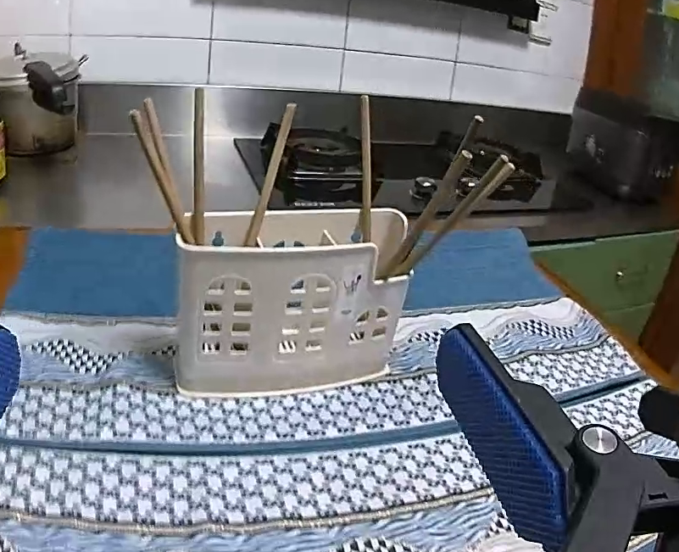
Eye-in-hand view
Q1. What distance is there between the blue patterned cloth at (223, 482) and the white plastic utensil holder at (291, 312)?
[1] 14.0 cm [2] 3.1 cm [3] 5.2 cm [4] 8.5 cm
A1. [1]

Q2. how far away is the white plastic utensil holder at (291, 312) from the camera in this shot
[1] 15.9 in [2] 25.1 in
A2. [1]

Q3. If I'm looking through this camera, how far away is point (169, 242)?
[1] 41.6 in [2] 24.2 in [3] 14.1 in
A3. [2]

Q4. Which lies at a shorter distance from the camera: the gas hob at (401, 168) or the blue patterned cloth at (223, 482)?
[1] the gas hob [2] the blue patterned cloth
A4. [2]

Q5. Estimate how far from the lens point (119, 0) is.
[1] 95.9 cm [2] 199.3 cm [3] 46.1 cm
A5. [1]

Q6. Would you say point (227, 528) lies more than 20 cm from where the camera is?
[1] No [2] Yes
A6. [2]

